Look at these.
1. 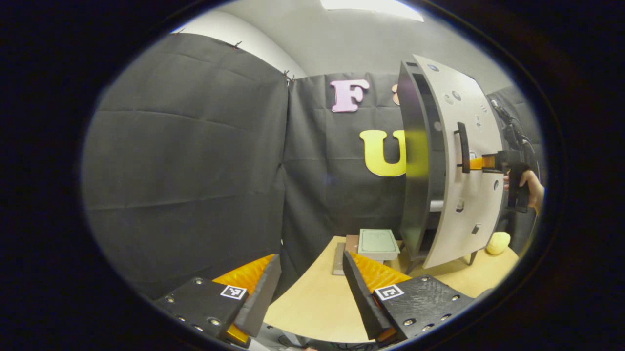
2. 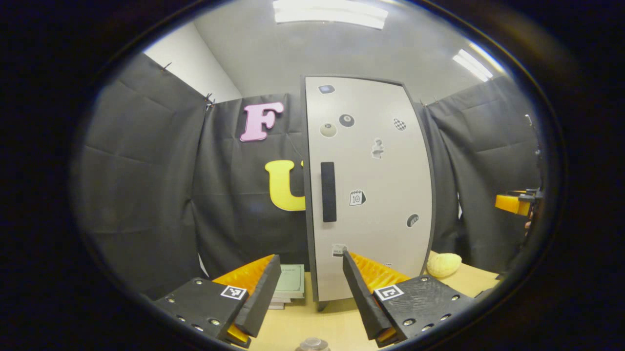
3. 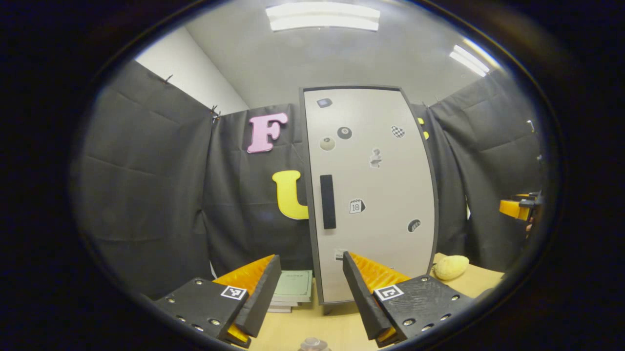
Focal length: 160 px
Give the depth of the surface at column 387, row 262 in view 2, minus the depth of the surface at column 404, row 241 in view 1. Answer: -213 millimetres
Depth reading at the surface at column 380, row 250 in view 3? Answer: 392 millimetres
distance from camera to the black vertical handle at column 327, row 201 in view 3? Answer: 429 millimetres
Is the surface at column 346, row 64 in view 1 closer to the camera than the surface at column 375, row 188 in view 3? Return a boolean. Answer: False
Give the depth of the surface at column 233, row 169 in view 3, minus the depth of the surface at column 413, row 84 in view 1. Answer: 623 millimetres
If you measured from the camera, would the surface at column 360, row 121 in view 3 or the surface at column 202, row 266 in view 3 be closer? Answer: The surface at column 360, row 121 in view 3
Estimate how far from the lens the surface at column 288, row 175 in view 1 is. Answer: 1119 millimetres
